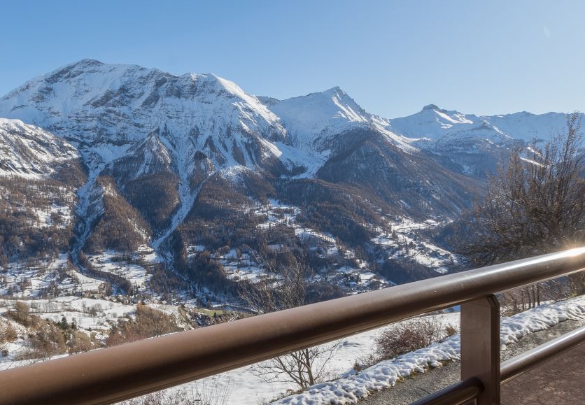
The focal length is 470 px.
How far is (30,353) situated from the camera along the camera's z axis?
13475 mm

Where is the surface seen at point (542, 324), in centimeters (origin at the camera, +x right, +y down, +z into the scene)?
(67, 33, 140)

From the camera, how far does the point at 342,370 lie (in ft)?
38.3

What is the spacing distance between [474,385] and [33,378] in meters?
0.96

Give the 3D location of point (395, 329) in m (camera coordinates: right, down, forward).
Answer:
(1.14, 1.43, 5.65)

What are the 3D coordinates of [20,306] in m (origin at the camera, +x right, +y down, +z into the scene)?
(-19.25, 7.37, 31.75)

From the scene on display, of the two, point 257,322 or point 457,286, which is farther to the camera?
point 457,286

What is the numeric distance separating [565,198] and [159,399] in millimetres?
14958

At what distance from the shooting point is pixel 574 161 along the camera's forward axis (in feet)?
51.6

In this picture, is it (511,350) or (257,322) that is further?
(511,350)

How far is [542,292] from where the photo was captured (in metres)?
2.66

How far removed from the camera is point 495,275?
107 cm

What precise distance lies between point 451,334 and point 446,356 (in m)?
0.41

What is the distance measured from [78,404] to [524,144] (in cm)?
2039

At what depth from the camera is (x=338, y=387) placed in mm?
3249

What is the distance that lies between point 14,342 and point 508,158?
785 inches

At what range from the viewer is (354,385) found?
279 cm

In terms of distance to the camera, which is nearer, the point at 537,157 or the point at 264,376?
the point at 264,376

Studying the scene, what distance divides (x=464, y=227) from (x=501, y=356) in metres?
19.3

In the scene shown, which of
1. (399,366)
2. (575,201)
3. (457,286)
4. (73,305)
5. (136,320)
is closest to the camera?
(457,286)

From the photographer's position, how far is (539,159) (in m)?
16.5

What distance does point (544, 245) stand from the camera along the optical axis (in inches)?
595

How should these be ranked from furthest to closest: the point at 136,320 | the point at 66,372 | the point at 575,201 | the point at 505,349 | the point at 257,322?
the point at 136,320, the point at 575,201, the point at 505,349, the point at 257,322, the point at 66,372
